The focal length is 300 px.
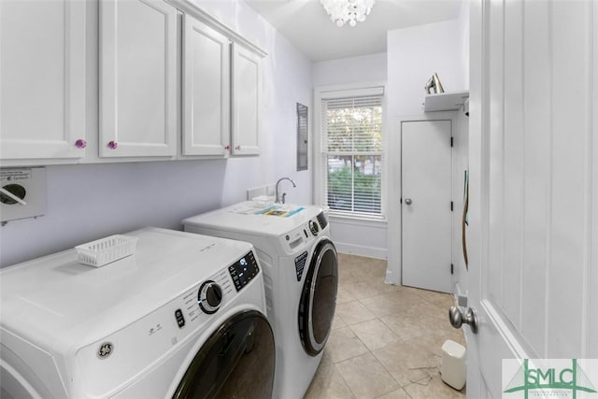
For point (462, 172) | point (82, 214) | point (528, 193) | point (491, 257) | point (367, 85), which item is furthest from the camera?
point (367, 85)

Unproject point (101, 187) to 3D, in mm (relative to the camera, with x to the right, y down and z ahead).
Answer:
(-955, -59, 1449)

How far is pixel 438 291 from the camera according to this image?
10.1ft

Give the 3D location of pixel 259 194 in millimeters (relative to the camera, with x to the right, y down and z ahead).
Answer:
(-371, -44, 2803)

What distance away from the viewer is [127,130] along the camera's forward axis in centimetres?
115

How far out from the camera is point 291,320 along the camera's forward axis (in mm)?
1426

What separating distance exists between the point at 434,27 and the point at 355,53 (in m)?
1.04

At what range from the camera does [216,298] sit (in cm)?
96

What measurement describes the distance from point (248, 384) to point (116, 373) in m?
0.49

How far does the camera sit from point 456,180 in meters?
2.91

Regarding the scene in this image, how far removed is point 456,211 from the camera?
9.57 ft

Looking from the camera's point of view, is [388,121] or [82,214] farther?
[388,121]

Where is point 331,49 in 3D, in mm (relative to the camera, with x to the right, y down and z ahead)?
(393, -1822, 3654)

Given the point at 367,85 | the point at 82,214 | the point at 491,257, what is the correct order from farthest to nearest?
the point at 367,85 → the point at 82,214 → the point at 491,257

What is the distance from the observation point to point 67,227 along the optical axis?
1.32 metres

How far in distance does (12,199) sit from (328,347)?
6.52 ft

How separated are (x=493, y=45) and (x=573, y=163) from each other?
1.37 feet

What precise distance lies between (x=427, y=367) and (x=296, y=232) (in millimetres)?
1363

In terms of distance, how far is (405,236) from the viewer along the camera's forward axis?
126 inches

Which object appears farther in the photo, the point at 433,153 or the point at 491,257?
the point at 433,153

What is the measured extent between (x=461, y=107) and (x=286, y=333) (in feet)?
8.31

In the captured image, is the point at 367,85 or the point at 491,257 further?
the point at 367,85

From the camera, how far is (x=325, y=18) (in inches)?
113
